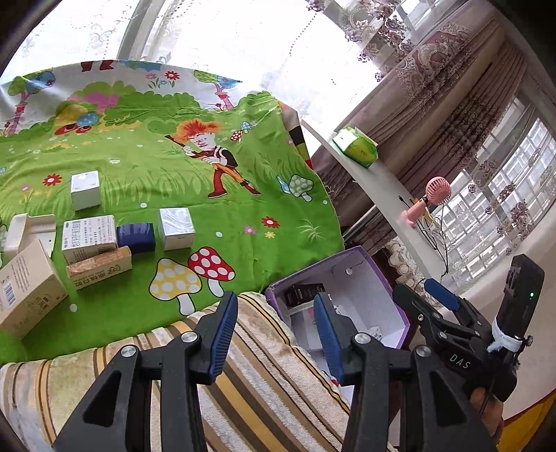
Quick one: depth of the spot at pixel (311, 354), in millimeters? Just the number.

372

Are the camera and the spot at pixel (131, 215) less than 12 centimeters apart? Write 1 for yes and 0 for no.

0

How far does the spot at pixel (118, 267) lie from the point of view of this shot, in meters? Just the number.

0.189

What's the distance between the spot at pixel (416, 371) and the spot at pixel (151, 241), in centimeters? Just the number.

26.6

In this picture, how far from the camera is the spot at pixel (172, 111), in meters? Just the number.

0.416

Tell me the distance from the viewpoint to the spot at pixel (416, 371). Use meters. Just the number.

0.054

